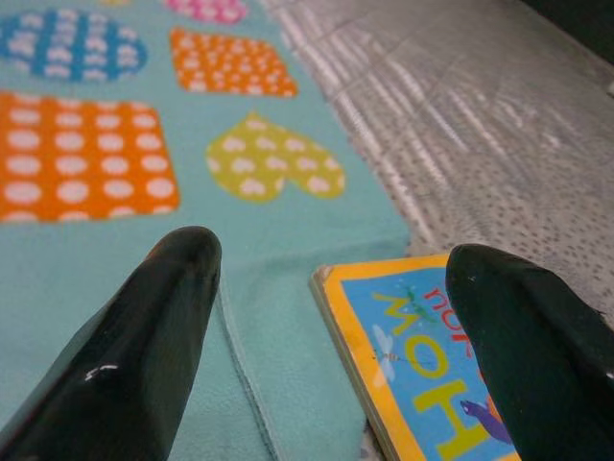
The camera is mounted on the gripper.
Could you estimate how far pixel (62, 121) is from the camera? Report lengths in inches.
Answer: ~12.0 inches.
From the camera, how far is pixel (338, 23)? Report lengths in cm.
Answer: ~66.5 centimeters.
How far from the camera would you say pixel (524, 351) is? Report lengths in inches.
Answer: ~2.8 inches.
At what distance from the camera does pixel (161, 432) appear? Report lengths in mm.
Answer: ~69 millimeters.
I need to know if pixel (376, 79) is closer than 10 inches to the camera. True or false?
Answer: False.
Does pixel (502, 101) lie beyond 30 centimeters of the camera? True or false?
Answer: True.
